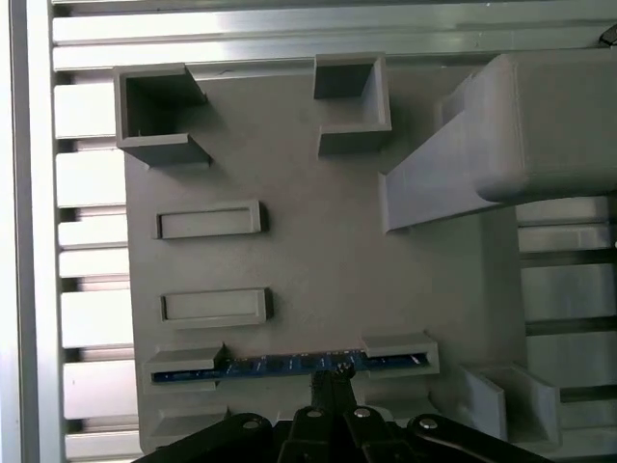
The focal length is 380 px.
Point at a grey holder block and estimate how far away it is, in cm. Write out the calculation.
Location: (350, 86)
Opposite edges: (347, 54), (355, 152)
Span in pixels = sqrt((355 - 347)^2 + (152 - 54)^2) = 98 px
Real span: about 4.8 cm
Distance = focal length * real span / span in pixels = 380 * 4.8 / 98 = 18.6 cm
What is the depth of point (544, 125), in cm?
7.4
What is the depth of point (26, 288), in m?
0.213
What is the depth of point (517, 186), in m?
0.076
